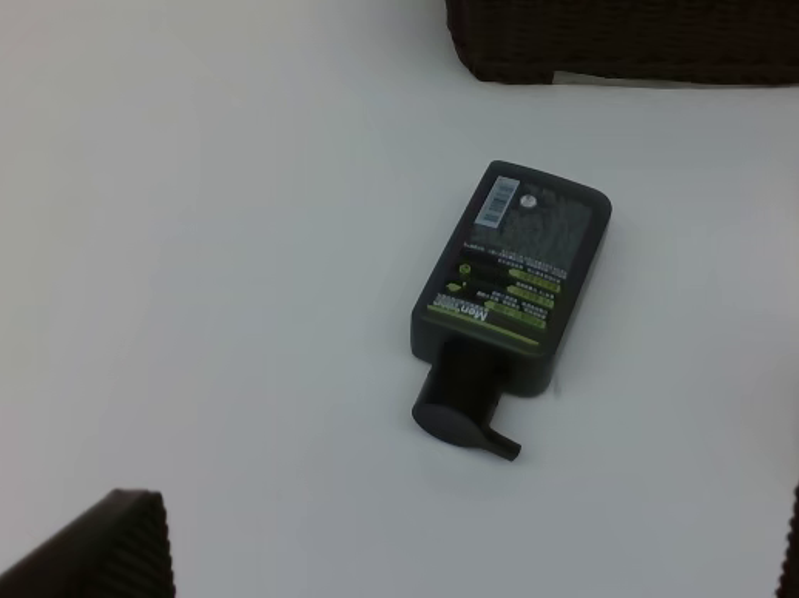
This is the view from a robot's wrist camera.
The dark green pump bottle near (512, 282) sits 16.4 in from the camera.
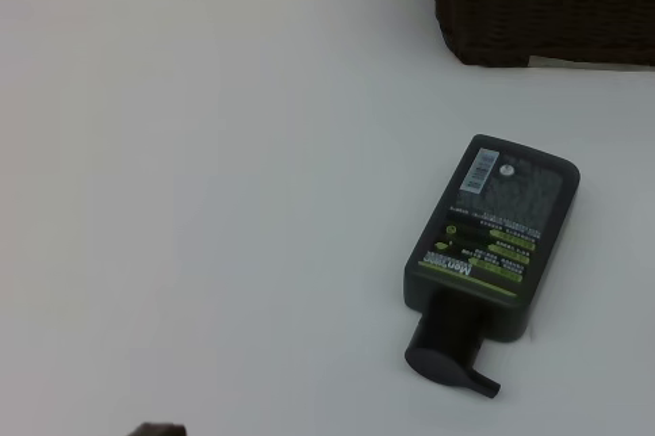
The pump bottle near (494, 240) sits 16.3 in from the camera.
